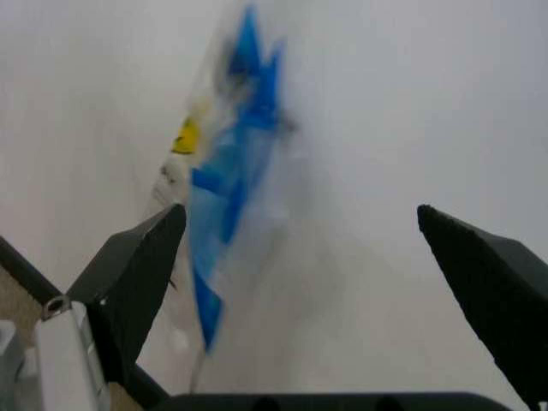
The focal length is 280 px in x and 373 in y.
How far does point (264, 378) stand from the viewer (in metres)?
0.378

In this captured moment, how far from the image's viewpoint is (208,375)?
42.1 centimetres

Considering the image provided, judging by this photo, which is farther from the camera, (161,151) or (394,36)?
(161,151)

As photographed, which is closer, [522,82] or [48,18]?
[522,82]

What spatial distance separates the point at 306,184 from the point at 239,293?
146mm

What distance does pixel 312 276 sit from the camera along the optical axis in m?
0.325

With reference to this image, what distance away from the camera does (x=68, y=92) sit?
447 millimetres

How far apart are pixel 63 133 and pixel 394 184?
0.518 metres

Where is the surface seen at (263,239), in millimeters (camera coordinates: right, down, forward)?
(-8, 29, 344)

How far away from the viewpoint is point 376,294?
0.298 metres

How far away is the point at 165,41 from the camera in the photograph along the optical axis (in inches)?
14.03

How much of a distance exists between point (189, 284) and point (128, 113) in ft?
0.682

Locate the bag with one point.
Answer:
[225,185]

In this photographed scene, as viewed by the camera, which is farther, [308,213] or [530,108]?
[308,213]

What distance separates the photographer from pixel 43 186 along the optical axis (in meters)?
0.517

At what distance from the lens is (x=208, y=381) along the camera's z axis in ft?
1.387

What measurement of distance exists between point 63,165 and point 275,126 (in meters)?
0.404

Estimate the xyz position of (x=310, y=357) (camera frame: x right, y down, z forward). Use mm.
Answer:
(51, 140, 344)
